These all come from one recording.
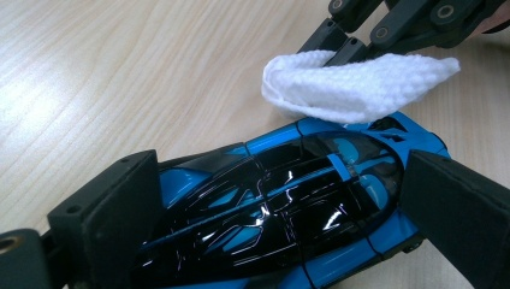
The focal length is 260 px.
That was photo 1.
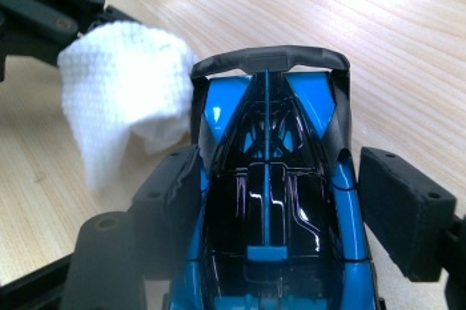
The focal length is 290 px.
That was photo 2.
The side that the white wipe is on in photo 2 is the left.
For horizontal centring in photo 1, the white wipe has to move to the left.
